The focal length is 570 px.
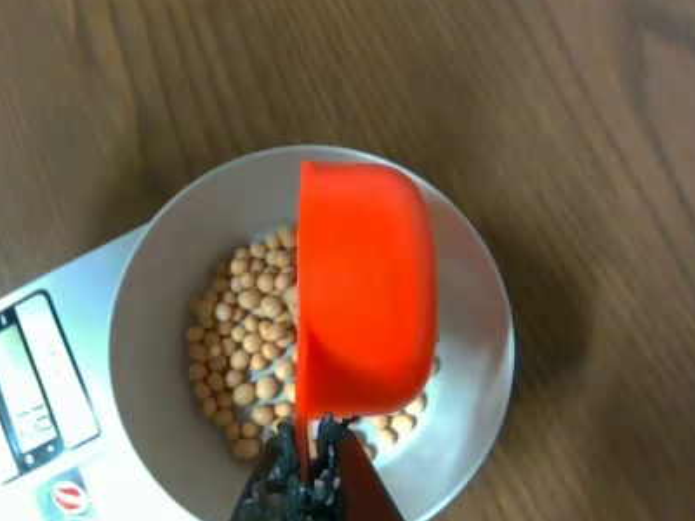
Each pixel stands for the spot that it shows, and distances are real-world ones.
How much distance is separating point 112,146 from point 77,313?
0.288 ft

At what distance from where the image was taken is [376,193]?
4.98 inches

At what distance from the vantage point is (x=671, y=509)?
233 mm

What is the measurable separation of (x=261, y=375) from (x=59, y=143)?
6.43 inches

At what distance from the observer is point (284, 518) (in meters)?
0.069

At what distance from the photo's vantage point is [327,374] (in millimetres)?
114

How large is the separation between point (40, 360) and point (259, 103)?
0.153 meters

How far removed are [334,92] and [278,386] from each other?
14.7cm

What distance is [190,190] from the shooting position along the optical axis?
17.2 cm

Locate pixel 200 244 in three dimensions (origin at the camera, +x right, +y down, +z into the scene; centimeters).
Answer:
(-5.1, -0.6, 19.1)

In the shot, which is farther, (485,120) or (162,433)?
(485,120)

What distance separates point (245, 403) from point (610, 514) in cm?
15.5

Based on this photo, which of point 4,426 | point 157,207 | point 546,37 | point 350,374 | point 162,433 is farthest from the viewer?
point 546,37

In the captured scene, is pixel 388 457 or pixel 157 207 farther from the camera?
pixel 157 207

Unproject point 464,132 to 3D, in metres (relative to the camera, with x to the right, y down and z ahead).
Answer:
(0.053, -0.059, 0.270)

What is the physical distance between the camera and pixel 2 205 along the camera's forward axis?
25.9 centimetres

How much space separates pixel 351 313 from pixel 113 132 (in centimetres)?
20.5

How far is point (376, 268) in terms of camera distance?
0.387 ft

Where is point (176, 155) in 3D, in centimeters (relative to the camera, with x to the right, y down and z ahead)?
(-8.3, -5.0, 26.6)

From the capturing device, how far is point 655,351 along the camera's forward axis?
0.812 feet

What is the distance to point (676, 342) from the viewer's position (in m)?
0.249

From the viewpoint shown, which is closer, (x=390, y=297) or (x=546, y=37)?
(x=390, y=297)

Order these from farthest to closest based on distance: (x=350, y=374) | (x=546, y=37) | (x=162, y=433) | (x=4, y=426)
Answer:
(x=546, y=37) > (x=4, y=426) > (x=162, y=433) > (x=350, y=374)
